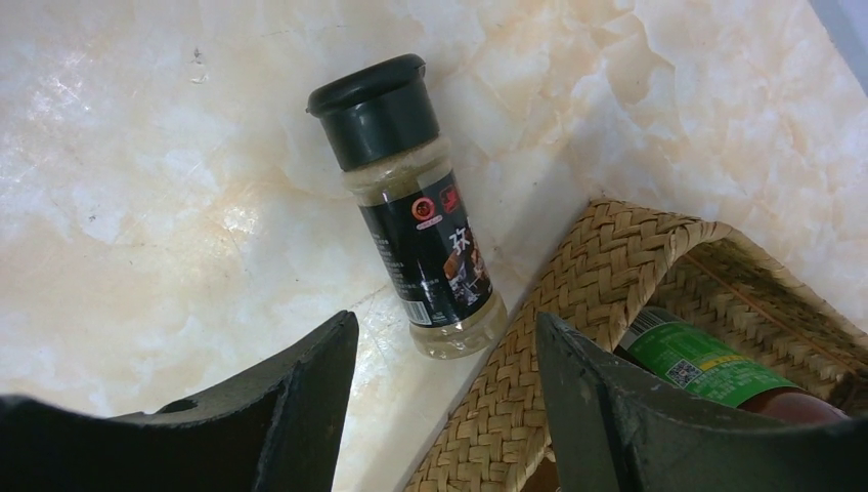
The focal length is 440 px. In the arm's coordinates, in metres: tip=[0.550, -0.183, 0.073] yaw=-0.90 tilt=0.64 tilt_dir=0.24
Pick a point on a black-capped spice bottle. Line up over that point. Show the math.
Black-capped spice bottle: pixel (372, 108)
Where the gripper would land: (434, 294)
Error right in the picture ≈ -0.019 m
Error up in the picture ≈ 0.063 m
Picture right, in the arm's axes = (cos(yaw), sin(yaw)) = (cos(-0.90), sin(-0.90)) = (0.622, -0.783)
Picture up, in the arm's axes = (-sin(yaw), cos(yaw)) = (0.783, 0.622)
Move = error right × picture right + error up × picture up = -0.019 × (0.622, -0.783) + 0.063 × (0.783, 0.622) = (0.038, 0.054) m
Target = tip + move = (0.550, -0.183) + (0.038, 0.054) = (0.588, -0.129) m
Distance to move = √(0.038² + 0.054²) = 0.066 m
Lined up before the move (within 0.02 m)? 0.066 ≥ 0.02, so no
